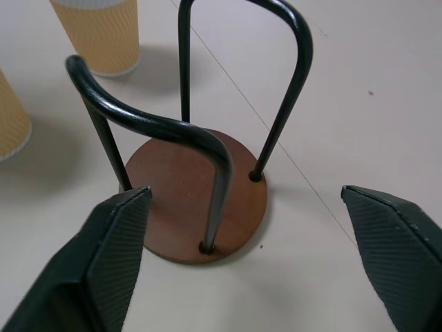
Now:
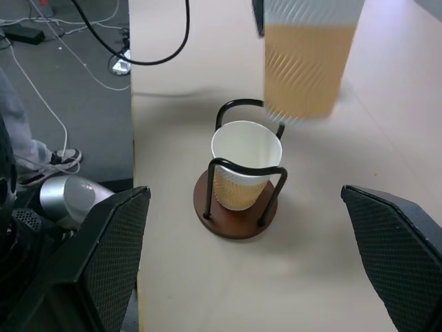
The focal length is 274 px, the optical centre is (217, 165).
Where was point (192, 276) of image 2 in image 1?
out of view
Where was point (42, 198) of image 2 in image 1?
out of view
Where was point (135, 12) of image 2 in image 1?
out of view
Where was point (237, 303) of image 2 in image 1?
out of view
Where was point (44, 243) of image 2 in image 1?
out of view
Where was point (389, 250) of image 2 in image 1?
on the gripper
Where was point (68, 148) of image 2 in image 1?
out of view
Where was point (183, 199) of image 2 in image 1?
out of view
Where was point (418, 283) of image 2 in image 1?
on the gripper
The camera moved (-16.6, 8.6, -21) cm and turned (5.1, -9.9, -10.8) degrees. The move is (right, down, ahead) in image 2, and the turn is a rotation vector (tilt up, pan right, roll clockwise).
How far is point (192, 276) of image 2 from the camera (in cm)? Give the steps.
In image 1: out of view, so can't triangulate
Estimated depth ~ 28.3 cm
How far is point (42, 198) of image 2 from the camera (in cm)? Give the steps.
In image 1: out of view, so can't triangulate
Estimated depth ~ 40.7 cm
